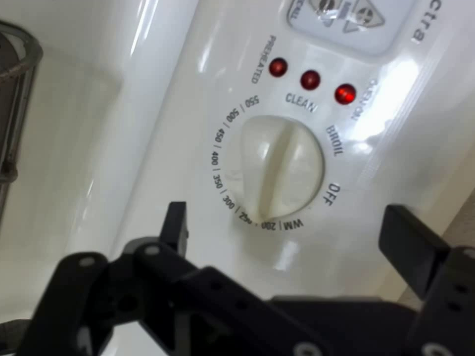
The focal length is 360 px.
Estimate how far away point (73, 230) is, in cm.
38.9
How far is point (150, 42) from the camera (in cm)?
32.0
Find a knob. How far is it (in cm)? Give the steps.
Pixel: (273, 177)
Endpoints: (258, 116), (286, 214)
Apparent size = sqrt((286 - 258)^2 + (214 - 116)^2) = 102 px
Actual size: about 5.2 cm
Depth = focal length * actual size / apparent size = 360 * 5.2 / 102 = 18.4 cm
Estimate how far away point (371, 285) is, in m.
0.17
